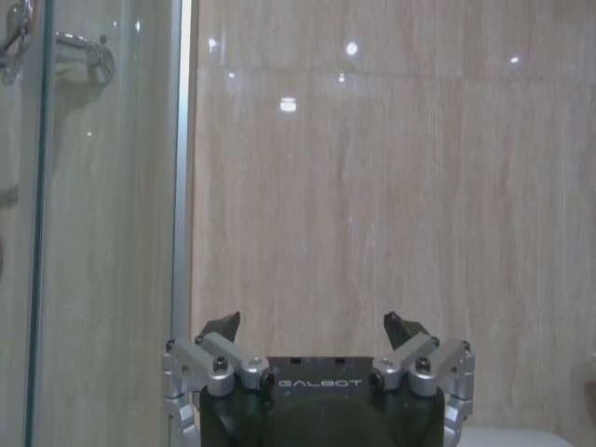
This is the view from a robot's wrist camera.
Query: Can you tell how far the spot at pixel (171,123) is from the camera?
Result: 681 mm
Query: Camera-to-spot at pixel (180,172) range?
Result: 673 mm
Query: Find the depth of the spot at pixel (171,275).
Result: 653 mm
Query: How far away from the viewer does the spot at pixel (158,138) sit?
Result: 672 mm
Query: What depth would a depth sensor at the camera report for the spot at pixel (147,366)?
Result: 627 mm
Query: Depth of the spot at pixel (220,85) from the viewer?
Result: 749 mm
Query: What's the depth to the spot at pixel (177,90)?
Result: 685 mm
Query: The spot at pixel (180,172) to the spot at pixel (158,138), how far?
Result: 76 mm
